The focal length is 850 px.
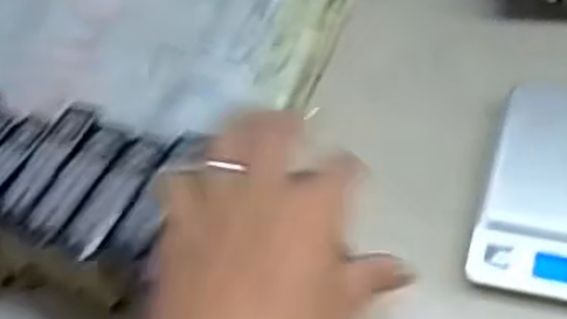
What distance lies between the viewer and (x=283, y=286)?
32.0cm

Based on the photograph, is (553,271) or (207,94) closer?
(553,271)

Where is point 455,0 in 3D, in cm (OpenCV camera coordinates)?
(11.4, -10.6, 55.5)

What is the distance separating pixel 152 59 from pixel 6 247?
0.539ft

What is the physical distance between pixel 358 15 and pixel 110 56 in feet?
0.534

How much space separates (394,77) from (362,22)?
2.05 inches

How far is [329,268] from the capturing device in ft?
1.087

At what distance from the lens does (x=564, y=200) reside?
1.442 ft

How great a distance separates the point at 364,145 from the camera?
19.53 inches

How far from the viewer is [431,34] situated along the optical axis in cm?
54.4

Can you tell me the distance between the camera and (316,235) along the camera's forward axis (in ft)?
1.091

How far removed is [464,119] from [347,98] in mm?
73

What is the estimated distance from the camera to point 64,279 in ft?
1.507

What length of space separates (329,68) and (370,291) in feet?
0.677

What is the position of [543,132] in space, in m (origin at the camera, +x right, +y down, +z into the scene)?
(0.145, -0.014, 0.462)

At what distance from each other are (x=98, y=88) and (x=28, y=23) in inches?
3.24

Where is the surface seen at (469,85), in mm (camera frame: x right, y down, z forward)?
(115, -45, 515)

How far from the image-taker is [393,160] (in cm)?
48.7

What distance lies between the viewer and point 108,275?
0.451 m
